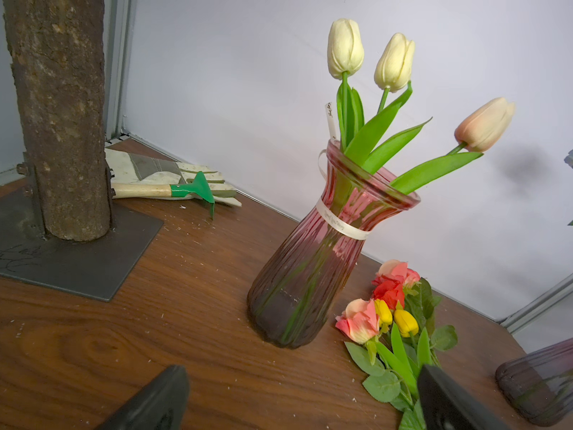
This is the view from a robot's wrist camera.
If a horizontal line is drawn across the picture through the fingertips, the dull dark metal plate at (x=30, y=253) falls above it.
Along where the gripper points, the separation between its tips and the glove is 35 cm.
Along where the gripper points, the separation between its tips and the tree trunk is 15 cm.
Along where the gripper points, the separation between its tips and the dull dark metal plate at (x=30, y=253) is 14 cm.
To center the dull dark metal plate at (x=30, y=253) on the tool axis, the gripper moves 26 cm to the left and 3 cm down.
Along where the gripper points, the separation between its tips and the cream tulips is 21 cm.
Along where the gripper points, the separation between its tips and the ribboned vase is 14 cm.
